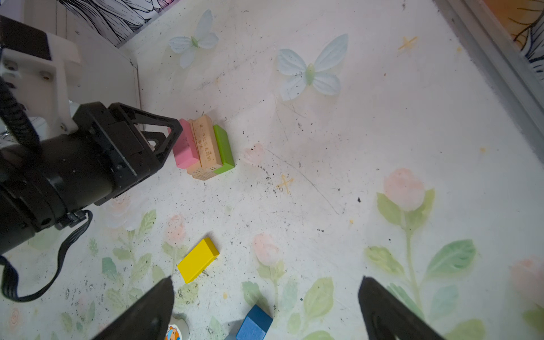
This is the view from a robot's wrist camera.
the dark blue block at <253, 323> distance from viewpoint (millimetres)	226
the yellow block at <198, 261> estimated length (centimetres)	6.5
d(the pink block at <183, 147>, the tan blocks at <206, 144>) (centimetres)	3.0
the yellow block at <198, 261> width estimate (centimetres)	3.3
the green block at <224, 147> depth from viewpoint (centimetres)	28.3
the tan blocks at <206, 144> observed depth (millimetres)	268
